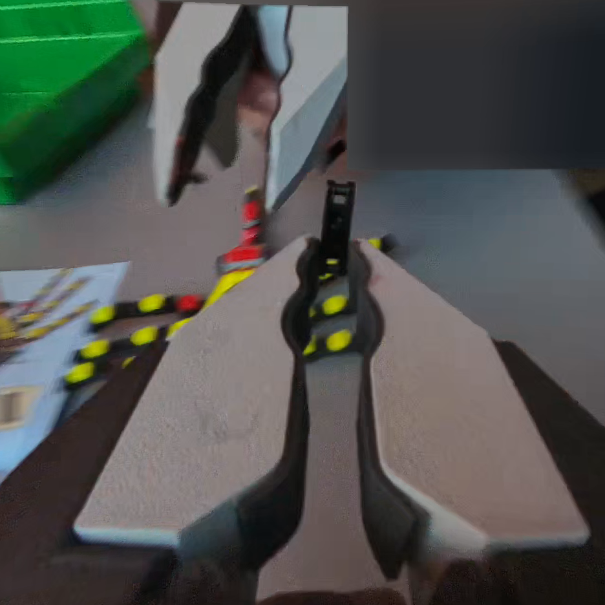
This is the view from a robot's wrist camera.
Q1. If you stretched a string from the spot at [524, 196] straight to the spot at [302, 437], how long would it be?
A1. 27.1 cm

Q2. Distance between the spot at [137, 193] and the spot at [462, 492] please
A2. 34.1 cm

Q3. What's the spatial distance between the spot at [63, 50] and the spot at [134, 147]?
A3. 16.0 cm

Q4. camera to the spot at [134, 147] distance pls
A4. 41.7 cm

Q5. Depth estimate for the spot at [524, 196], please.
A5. 30.1 cm

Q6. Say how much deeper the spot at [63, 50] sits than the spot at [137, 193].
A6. 12.6 cm

